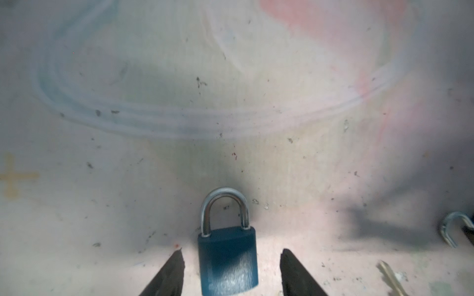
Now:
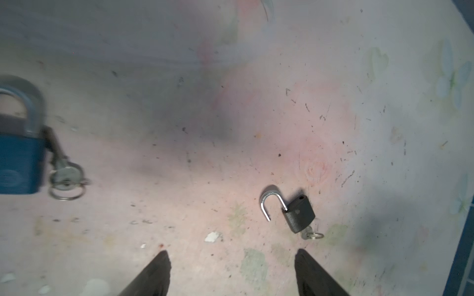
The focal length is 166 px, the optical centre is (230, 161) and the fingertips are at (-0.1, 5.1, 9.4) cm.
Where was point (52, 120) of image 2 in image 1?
[250, 205]
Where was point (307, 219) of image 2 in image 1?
out of view
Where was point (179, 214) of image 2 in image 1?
[363, 263]
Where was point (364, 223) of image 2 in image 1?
out of view
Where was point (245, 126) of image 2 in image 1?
[411, 148]
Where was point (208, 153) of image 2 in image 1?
[381, 190]
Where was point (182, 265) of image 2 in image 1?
out of view
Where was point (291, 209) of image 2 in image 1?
out of view
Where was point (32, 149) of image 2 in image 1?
[252, 241]
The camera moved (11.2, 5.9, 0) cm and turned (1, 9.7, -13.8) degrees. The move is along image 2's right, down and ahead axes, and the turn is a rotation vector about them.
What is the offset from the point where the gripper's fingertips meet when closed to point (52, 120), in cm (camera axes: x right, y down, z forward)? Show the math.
In image 1: (250, 205)
Lens distortion: small
Corrected for the turn = (250, 205) rotated by (-1, -9.7, 13.8) degrees = (211, 208)
Parallax in x = 211 − 52 = 159 px
Pixels from centre = 211 − 230 = -19 px
Depth = (focal length × move right − pixels from centre × move ahead) / parallax = (166 × 11.2 − (-19) × 0) / 159 = (1859.2 − 0) / 159 = 1859.2 / 159 = 11.7 cm
Right of the camera ≈ -12.6 cm
Down from the camera ≈ -2.7 cm
From the fingertips = (right, down, depth) − fingertips = (-12.6, -2.7, 11.7) − (-0.1, 5.1, 9.4) = (-12.5, -7.8, 2.3) cm
Between the fingers? no
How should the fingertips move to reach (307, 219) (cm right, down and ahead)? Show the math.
In image 1: out of view, so can't triangulate
Depth by eye ≈ 18.7 cm
Right of the camera ≈ 8.7 cm
Down from the camera ≈ 6.0 cm
From the fingertips = (right, down, depth) − fingertips = (8.7, 6.0, 18.7) − (-0.1, 5.1, 9.4) = (8.8, 0.9, 9.3) cm
Between the fingers? no
